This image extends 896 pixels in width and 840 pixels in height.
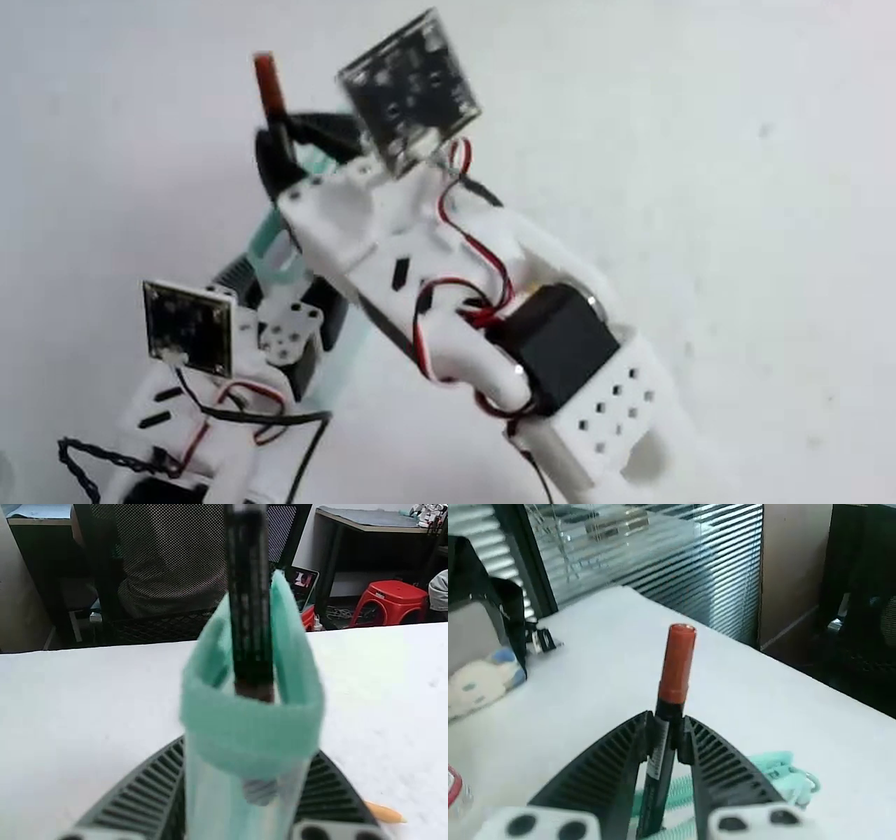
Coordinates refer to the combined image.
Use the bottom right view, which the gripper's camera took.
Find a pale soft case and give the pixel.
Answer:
[479, 682]

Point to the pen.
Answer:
[673,686]

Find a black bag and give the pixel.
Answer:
(483, 588)

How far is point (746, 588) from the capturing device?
1166 mm

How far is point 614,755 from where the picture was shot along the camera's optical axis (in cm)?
10.3

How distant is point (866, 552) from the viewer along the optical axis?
24.37 inches

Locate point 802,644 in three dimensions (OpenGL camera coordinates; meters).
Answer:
(0.602, 0.133, -1.551)

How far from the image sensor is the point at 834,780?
38.2 cm

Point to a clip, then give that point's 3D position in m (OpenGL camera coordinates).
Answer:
[543, 639], at (-0.214, 0.051, -0.494)

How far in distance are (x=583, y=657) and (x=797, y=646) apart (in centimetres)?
120.9

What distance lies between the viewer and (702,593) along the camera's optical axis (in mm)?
1028

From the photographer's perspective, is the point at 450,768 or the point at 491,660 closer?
the point at 450,768

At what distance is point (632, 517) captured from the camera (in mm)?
747

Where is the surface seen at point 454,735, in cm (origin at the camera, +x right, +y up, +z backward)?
(-31.5, -8.8, -43.9)

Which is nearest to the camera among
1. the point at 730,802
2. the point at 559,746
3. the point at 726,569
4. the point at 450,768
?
the point at 730,802

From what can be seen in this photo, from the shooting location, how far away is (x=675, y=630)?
0.13 metres

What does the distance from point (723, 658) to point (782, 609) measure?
83.9cm

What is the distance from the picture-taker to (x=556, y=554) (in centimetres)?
66.4

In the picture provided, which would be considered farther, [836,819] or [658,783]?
[836,819]

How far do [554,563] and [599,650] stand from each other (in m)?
0.24

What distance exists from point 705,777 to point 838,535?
151.2 cm
